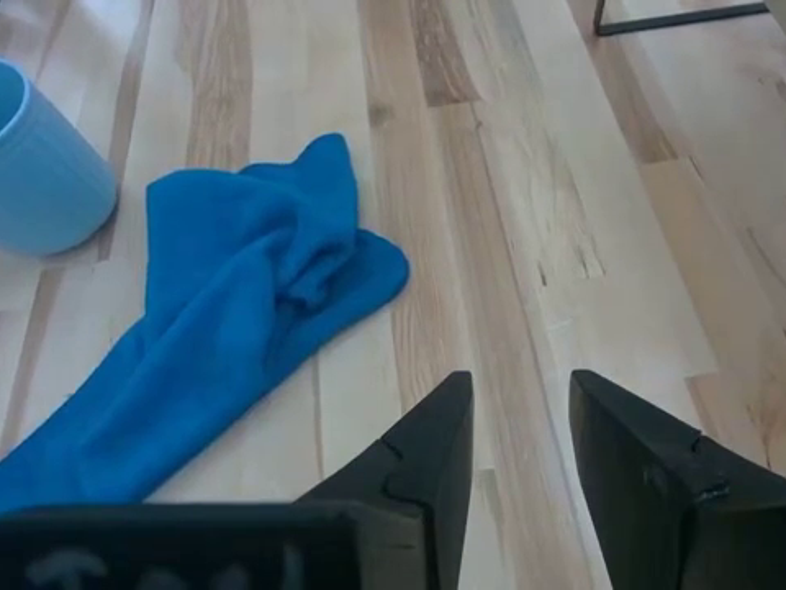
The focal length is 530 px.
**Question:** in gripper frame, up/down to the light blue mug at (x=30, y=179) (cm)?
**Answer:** 1.4 centimeters up

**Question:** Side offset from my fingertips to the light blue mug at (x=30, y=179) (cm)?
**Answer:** 25.8 centimeters left

